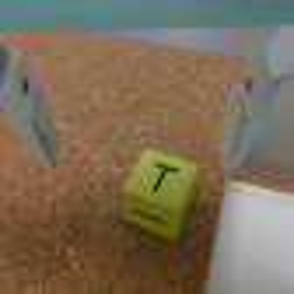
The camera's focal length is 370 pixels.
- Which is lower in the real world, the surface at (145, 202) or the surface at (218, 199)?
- The surface at (218, 199).
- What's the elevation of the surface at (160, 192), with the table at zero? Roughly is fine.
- 3 centimetres.
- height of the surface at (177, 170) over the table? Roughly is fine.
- 3 centimetres.
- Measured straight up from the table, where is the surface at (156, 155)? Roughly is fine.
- 3 centimetres.
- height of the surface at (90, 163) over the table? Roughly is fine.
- 0 centimetres.
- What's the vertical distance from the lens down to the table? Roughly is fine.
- 20 centimetres.
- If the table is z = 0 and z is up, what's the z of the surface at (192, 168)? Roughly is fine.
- 3 centimetres.
